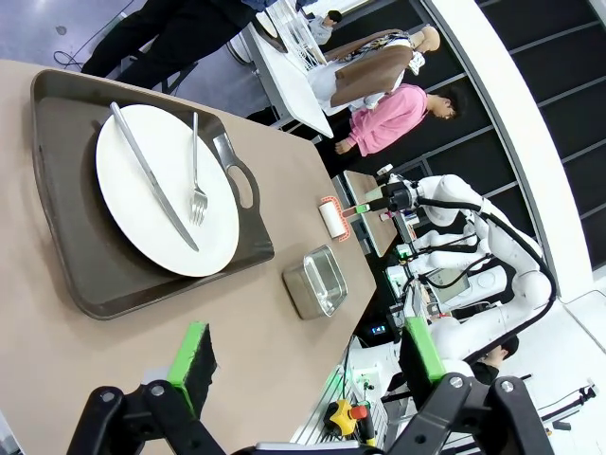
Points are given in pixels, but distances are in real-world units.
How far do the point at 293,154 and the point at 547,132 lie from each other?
12.217 feet

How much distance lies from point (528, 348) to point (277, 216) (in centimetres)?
346.8

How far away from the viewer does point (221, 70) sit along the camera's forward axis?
9.461 feet

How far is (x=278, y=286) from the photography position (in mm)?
625

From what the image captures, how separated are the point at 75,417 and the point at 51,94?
1.140 ft

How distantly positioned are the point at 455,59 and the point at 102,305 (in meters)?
4.533

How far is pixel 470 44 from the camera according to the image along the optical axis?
336.8cm

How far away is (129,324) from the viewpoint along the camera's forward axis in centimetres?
31.9

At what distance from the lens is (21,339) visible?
20.7cm

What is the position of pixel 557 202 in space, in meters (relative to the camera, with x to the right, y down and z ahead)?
(2.962, -0.350, 3.212)

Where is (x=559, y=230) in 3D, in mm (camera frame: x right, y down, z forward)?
(2999, -21, 3227)

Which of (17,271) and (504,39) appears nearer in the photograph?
(17,271)

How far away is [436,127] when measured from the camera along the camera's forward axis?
3.997 meters

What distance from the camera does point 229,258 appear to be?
1.582ft

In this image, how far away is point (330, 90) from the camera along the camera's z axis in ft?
6.405

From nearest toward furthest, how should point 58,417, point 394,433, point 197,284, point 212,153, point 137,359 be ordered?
1. point 58,417
2. point 137,359
3. point 197,284
4. point 212,153
5. point 394,433

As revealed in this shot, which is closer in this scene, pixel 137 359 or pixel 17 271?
pixel 17 271

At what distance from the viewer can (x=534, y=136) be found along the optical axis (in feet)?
10.628

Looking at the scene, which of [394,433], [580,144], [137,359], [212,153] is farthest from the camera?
[580,144]

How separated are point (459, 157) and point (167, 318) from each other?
4.279 meters

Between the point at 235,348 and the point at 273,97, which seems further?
the point at 273,97

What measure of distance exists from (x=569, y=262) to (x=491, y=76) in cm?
237.9

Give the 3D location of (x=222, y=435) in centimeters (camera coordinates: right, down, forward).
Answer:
(-9.6, 24.4, 35.7)
